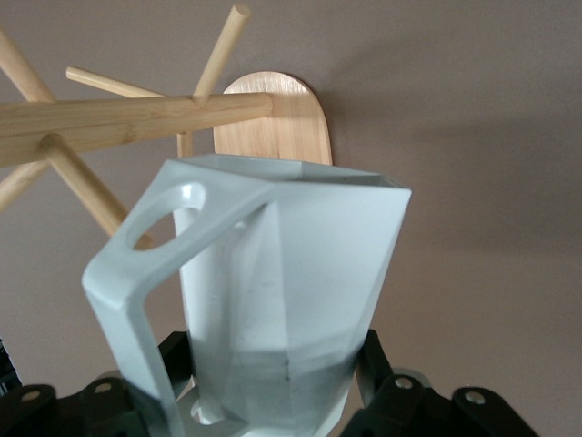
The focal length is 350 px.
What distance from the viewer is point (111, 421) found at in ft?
0.290

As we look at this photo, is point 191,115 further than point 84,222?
No

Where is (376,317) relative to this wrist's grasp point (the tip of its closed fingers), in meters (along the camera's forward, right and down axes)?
(0.250, 0.107, 0.049)

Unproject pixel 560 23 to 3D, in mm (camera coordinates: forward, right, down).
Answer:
(271, 206, -154)

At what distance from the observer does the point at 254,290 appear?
10.5 cm

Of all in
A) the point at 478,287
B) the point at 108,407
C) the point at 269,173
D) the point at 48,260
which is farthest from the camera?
the point at 48,260

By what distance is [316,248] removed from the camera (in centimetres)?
10.2

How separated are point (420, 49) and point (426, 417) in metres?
0.302

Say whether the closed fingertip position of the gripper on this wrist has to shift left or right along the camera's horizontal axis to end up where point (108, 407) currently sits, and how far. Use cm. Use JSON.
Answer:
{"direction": "left", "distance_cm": 4.2}

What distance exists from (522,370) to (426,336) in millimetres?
102

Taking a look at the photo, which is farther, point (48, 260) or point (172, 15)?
point (48, 260)

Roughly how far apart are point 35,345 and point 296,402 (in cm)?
78.6

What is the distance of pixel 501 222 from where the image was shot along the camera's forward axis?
33.4 cm

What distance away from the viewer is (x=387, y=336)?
418 mm

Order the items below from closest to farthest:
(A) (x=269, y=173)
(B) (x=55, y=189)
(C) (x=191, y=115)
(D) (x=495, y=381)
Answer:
(A) (x=269, y=173) < (C) (x=191, y=115) < (D) (x=495, y=381) < (B) (x=55, y=189)

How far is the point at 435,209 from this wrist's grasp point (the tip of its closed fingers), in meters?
0.251

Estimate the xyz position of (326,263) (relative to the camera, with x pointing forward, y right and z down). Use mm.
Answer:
(105, 10, 12)

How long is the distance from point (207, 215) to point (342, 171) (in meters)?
0.066

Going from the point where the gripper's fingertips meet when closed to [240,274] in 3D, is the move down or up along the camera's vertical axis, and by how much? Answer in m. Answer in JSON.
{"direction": "up", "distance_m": 0.047}

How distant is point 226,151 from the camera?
396mm

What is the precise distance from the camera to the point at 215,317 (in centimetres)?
11.4

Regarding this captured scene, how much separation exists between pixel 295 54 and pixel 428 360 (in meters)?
0.368

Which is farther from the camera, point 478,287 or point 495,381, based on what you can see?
point 495,381

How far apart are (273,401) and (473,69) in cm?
30.7

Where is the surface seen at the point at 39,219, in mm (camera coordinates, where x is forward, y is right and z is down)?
(560, -408, -4)

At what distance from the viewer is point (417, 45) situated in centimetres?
30.7

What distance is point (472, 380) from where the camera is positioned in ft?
1.313
